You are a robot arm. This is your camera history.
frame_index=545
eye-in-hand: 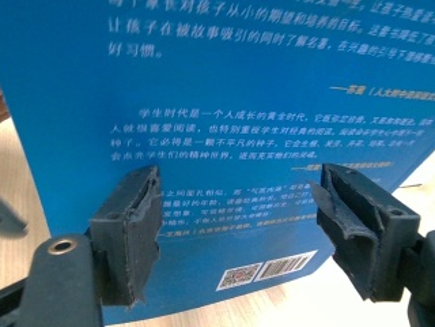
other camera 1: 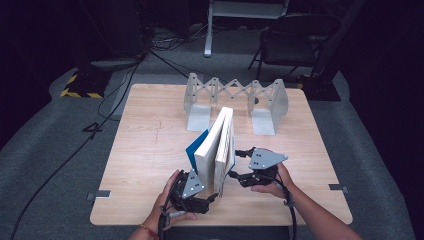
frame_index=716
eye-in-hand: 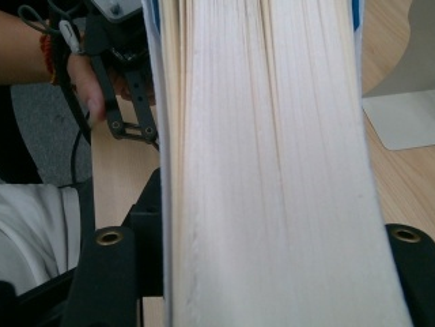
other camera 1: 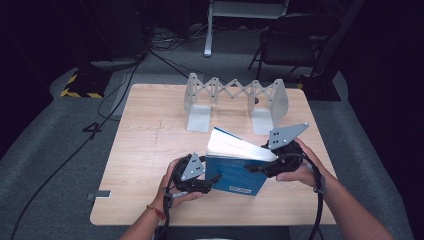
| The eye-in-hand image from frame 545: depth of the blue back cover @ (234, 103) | 0.094 metres. |
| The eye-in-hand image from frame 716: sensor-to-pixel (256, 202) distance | 0.064 metres. |
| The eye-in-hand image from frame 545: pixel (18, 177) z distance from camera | 0.231 metres. |
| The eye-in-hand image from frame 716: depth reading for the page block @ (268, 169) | 0.066 metres. |
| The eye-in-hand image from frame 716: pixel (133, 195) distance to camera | 0.311 metres. |
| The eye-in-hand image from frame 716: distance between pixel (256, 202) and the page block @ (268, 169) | 0.008 metres. |
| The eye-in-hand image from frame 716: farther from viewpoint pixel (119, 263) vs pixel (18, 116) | Pixel (18, 116). |
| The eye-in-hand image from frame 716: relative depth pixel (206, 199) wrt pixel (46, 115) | -1.085 metres. |
